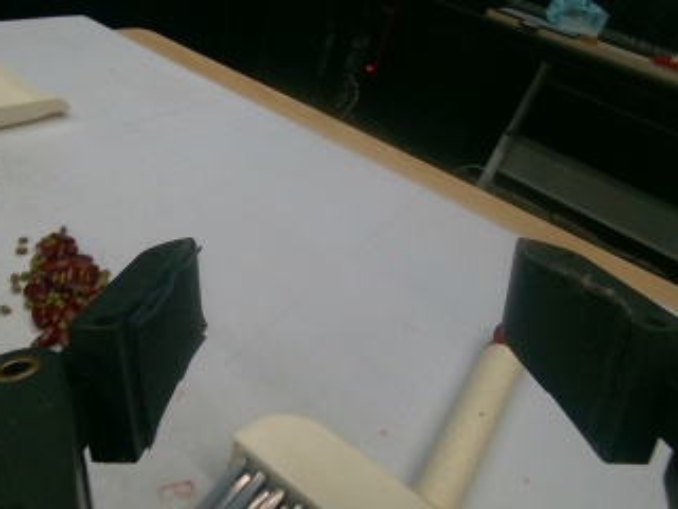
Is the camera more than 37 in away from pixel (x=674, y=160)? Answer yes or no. yes
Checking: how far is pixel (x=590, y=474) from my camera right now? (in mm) Around 245 mm.
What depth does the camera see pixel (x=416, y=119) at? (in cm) It's roughly 183 cm from the lens.
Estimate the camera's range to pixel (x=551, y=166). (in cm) I'd say 156 cm.
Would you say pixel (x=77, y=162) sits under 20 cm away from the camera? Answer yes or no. no
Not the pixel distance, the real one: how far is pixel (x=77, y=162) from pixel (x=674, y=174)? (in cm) ~159 cm
